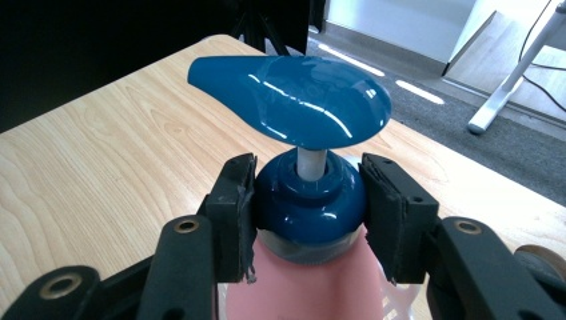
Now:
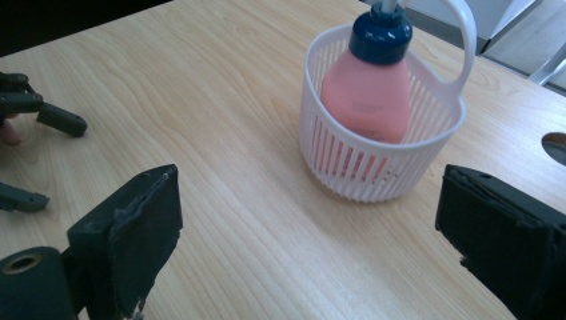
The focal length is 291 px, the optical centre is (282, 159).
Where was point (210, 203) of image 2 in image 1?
out of view
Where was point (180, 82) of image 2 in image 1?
[91, 213]
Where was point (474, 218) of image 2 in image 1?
on the gripper
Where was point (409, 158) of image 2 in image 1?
out of view
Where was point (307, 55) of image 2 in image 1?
hidden
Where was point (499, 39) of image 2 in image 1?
[457, 60]
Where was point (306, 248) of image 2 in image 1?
out of view
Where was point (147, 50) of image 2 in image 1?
[56, 166]
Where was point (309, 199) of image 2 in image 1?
out of view
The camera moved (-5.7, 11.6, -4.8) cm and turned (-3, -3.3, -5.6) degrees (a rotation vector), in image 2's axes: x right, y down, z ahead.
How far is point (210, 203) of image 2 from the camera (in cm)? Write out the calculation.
Match in image 1: out of view, so can't triangulate
Estimated depth ≈ 25.4 cm
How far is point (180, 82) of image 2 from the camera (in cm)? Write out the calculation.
Match in image 1: (91, 213)
Lens distortion: small
Without the rotation = (91, 213) rotated by (3, 3.3, 5.6) degrees = (112, 179)
Parallax in y = 179 - 82 = 97 px
Pixels from centre = 179 - 159 = 20 px
Depth = (focal length × move down - pixels from centre × move ahead) / parallax = (291 × 11.6 - 20 × (-4.8)) / 97 = (3375.6 - (-96)) / 97 = 3471.6 / 97 = 35.8 cm
